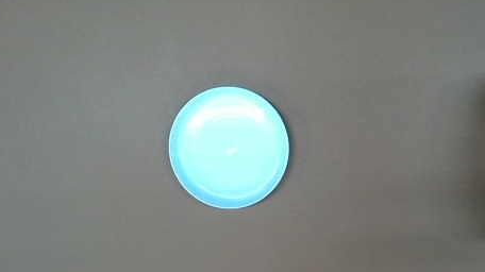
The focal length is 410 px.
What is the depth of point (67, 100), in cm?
64.8
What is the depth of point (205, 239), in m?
0.667
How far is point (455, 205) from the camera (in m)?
0.637
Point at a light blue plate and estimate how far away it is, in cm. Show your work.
Location: (229, 141)
Endpoints: (229, 87), (229, 208)
Apparent size = 208 − 87 = 121 px
Physical size ≈ 18.4 cm
Depth = focal length × physical size ÷ apparent size = 410 × 18.4 ÷ 121 = 62.3 cm
